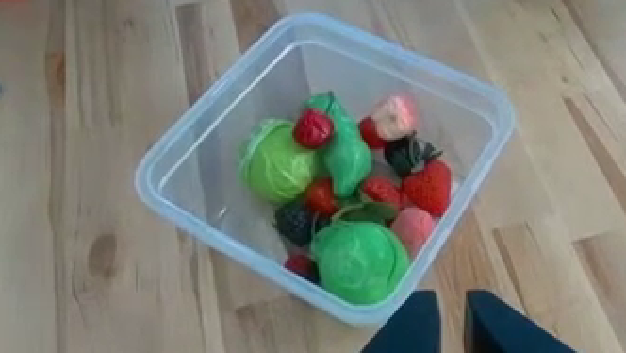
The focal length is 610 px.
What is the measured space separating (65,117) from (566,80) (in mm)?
382

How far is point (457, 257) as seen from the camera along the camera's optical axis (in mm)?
384

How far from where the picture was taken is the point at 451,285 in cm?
37.3

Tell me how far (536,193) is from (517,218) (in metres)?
0.03

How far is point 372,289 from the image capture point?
334 millimetres

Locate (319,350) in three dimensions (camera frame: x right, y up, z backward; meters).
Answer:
(0.005, -0.102, -0.358)

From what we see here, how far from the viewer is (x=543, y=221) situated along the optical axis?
0.39 meters

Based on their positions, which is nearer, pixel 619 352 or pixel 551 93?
pixel 619 352

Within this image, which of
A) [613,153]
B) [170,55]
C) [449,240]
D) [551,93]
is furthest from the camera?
[170,55]

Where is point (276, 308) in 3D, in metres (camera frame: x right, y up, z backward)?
(-0.021, -0.081, -0.376)

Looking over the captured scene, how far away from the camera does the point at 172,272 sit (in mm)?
396

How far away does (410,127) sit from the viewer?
0.39 metres

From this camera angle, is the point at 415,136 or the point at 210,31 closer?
the point at 415,136

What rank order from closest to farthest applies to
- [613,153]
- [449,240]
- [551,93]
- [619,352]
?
[619,352], [449,240], [613,153], [551,93]

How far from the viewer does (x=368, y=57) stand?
414 mm

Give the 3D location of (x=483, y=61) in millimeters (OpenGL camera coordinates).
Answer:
(138, 92, -485)

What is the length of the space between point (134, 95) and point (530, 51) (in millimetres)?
313

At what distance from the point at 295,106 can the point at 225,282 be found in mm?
144

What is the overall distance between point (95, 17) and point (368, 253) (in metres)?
0.34

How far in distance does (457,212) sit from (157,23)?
33.0 cm

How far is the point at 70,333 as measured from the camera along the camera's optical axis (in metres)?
0.38

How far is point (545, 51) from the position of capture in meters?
0.49

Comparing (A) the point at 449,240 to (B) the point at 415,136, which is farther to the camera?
(B) the point at 415,136
